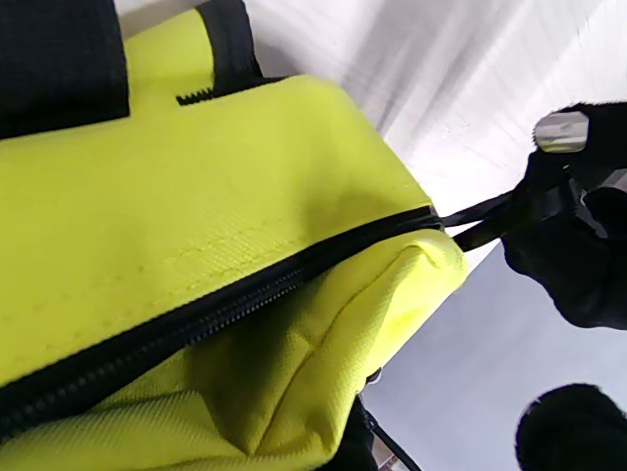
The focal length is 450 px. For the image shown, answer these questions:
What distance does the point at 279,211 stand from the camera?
0.10 m

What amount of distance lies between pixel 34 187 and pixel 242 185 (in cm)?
4.1

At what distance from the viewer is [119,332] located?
0.222ft

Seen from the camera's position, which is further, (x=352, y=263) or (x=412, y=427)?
(x=412, y=427)

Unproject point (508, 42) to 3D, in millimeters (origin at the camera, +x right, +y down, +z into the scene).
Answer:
(104, -104, 262)

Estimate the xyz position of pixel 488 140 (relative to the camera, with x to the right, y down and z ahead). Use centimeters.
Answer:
(12.6, -6.9, 35.0)

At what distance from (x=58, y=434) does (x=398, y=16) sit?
175mm

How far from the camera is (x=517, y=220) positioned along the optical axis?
0.17 meters

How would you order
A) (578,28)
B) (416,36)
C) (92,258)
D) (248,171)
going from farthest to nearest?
(578,28), (416,36), (248,171), (92,258)

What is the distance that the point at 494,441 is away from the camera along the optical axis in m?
0.99

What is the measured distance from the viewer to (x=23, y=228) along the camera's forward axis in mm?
66

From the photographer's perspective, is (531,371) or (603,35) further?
(531,371)

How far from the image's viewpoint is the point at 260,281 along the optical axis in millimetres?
86

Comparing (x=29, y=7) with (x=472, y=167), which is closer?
(x=29, y=7)

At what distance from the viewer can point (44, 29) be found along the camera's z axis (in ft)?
0.25

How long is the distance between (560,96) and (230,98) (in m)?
0.38

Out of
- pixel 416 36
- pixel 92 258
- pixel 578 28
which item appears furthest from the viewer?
pixel 578 28

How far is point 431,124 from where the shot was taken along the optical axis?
26.0 cm

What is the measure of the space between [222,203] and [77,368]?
0.138 ft

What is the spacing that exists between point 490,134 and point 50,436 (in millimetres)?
343

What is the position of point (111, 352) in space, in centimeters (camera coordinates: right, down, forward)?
(-3.1, 1.8, 6.5)

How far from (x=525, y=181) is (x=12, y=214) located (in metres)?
0.16

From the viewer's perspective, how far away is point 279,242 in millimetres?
94
